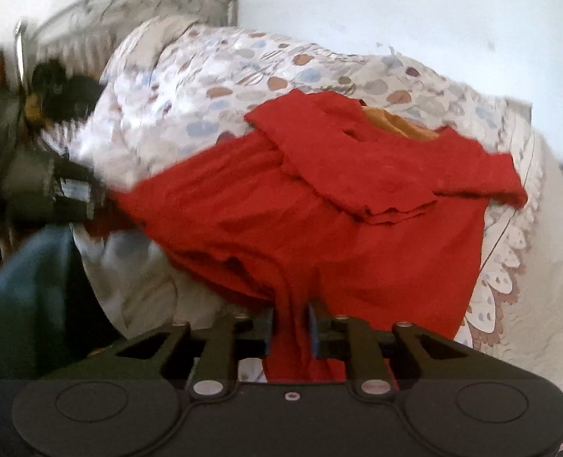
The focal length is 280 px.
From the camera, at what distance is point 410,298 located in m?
0.168

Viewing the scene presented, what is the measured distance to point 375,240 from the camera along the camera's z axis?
0.724 ft

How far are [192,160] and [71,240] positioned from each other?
19.4cm

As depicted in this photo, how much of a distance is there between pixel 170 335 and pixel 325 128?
0.376 m

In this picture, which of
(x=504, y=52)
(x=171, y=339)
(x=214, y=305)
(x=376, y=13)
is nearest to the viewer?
(x=171, y=339)

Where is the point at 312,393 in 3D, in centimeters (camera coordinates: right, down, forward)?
(0.6, 3.5, 5.3)

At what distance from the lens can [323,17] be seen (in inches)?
52.23

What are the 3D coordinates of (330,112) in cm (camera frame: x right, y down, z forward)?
(8.2, -19.8, 45.6)

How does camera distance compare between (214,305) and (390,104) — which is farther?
(390,104)

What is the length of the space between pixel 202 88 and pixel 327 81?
311 mm

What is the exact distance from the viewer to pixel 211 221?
0.889ft

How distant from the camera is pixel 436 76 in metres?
0.630

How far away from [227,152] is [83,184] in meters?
0.197

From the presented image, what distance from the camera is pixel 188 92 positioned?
0.624m

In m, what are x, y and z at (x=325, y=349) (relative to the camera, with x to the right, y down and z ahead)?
(0.014, 0.041, 0.089)

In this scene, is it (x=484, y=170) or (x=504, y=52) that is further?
(x=504, y=52)

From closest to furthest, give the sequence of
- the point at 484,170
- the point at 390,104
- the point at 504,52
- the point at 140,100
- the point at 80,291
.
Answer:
the point at 80,291
the point at 484,170
the point at 390,104
the point at 140,100
the point at 504,52

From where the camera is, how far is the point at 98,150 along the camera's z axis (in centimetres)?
48.2

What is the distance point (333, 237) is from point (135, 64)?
3.304 feet

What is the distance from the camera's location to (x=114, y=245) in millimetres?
296

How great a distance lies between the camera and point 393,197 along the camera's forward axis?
257 mm

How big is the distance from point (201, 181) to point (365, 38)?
4.828ft

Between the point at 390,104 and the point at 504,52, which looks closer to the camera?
the point at 390,104
